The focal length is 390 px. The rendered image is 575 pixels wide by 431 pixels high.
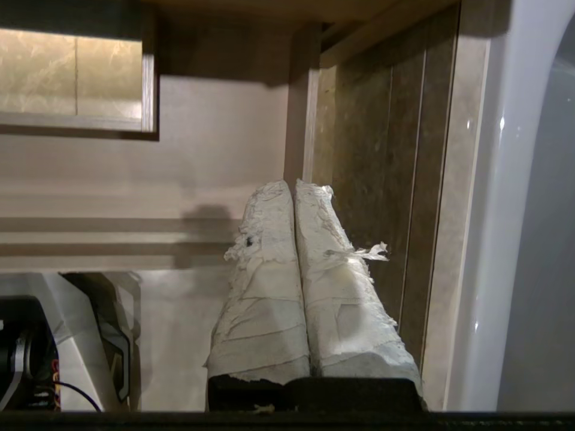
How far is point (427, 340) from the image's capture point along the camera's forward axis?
0.55 metres

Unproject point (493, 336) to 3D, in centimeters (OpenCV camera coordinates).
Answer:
(28.3, 16.8, 55.3)

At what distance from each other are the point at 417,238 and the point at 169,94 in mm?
496

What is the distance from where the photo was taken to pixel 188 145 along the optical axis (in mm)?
720

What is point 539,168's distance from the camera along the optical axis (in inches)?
21.35

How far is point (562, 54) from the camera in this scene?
1.751ft

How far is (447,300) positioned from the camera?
54.5 cm

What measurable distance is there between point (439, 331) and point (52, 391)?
0.82 meters

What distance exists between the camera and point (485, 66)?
0.52 m

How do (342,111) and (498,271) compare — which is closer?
(498,271)

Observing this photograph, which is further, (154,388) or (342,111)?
(154,388)

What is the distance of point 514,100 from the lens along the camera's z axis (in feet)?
1.71

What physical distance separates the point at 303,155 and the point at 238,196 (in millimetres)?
165

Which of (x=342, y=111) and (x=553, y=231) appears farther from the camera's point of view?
(x=342, y=111)

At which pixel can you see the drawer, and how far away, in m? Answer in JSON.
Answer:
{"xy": [208, 161], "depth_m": 0.736}

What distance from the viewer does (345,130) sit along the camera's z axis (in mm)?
790

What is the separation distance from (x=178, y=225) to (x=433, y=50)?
0.51 meters

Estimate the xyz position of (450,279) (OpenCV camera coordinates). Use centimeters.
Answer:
(22.0, 8.8, 54.3)
